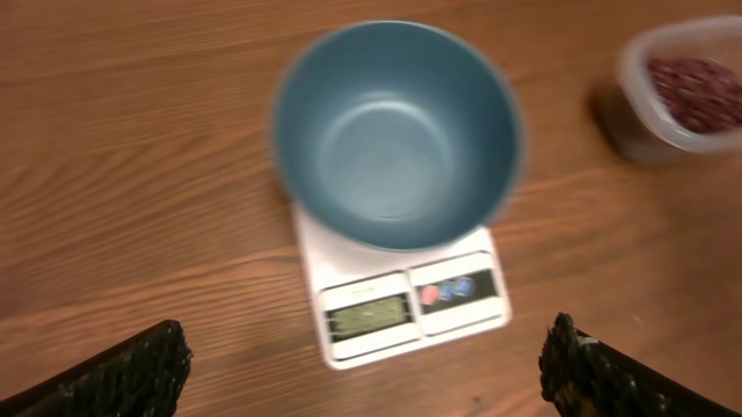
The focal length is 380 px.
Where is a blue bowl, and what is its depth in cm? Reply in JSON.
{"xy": [398, 125], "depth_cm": 32.0}
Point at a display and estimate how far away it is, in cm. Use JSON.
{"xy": [366, 317], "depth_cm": 29.2}
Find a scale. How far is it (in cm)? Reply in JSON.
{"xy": [400, 301], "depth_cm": 29.7}
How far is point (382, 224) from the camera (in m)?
0.29
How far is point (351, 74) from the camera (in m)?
0.29
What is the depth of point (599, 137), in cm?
38.4
